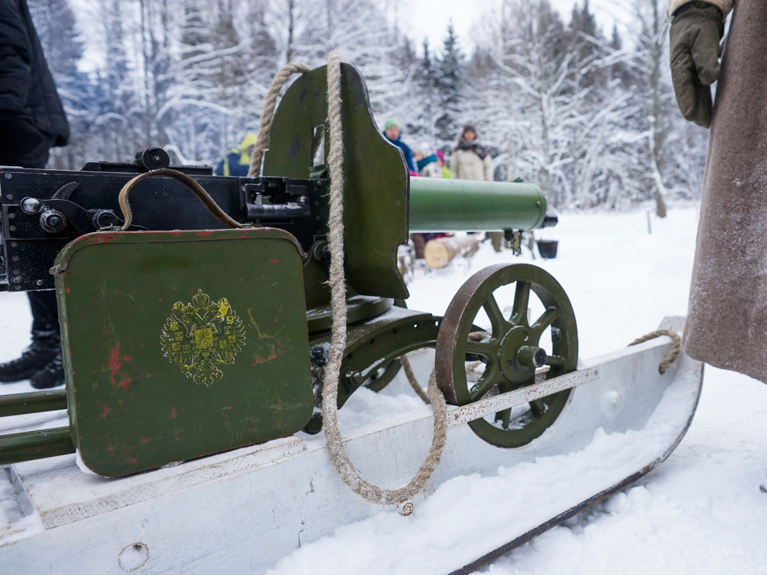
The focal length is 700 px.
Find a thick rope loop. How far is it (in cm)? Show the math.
Position in the image: (341, 323)
Opposite edges: (330, 56), (386, 501)
Apparent size = sqrt((386 - 330)**2 + (501 - 56)**2) = 449 px
Actual size ~ 75.6 cm
Distance = focal length * actual size / apparent size = 700 * 75.6 / 449 = 117.9 cm
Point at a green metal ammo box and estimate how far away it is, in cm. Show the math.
Position in the image: (181, 343)
Opposite edges: (66, 383), (304, 302)
Apparent size = sqrt((304 - 66)**2 + (383 - 302)**2) = 251 px
Actual size ~ 34.7 cm
Distance = focal length * actual size / apparent size = 700 * 34.7 / 251 = 96.8 cm
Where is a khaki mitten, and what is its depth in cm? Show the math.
Position in the image: (695, 57)
Opposite edges: (693, 120), (697, 1)
Apparent size = sqrt((697 - 693)**2 + (120 - 1)**2) = 119 px
Actual size ~ 24.0 cm
Distance = focal length * actual size / apparent size = 700 * 24.0 / 119 = 141.2 cm
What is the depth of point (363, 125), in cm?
126.5
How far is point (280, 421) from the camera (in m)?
1.07
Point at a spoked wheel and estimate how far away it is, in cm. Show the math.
Position in the image: (508, 347)
Opposite edges: (500, 445), (514, 264)
Apparent size = sqrt((514 - 500)**2 + (445 - 264)**2) = 182 px
Actual size ~ 37.0 cm
Distance = focal length * actual size / apparent size = 700 * 37.0 / 182 = 142.3 cm
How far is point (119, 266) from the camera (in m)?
0.91
